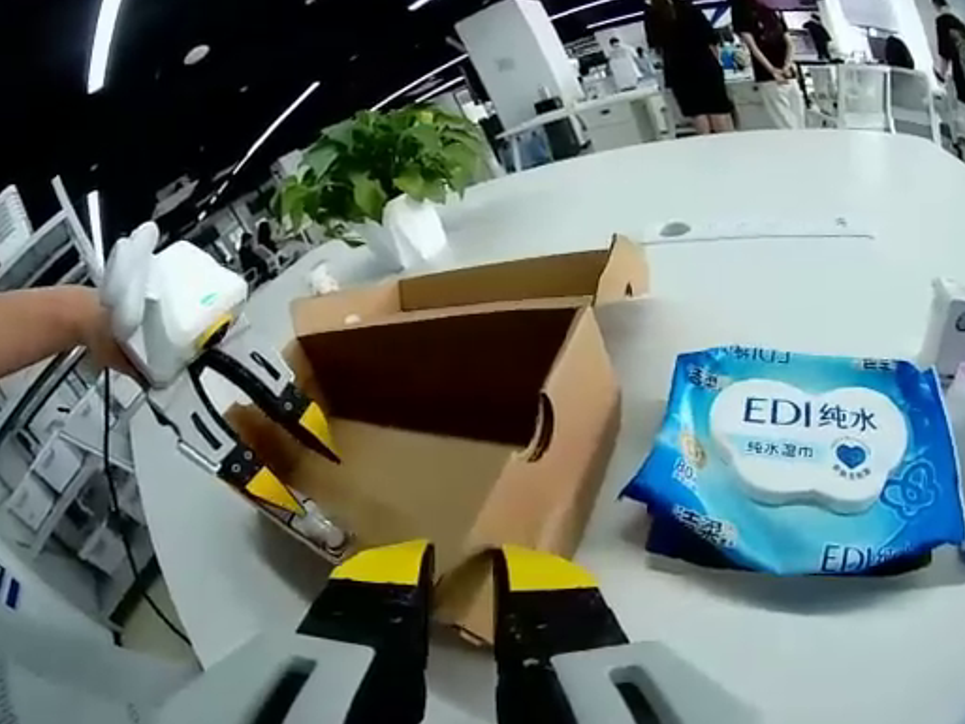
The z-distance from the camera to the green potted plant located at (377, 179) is 581 millimetres.
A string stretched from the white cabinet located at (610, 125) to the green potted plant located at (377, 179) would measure 2835 millimetres.
